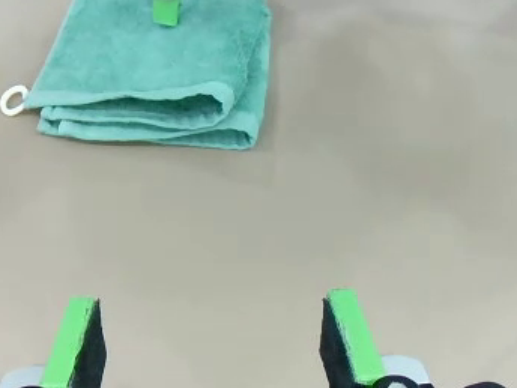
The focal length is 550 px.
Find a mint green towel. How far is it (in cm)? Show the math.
Pixel: (125, 78)
Edges: (46, 59), (268, 72)
Span in pixels = sqrt((268 - 46)^2 + (72 - 59)^2) = 222 px
True span: about 19.3 cm
Distance from the camera = focal length * true span / span in pixels = 550 * 19.3 / 222 = 47.8 cm
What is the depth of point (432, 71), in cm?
46.6
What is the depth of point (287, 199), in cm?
39.3
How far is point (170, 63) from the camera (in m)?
0.466
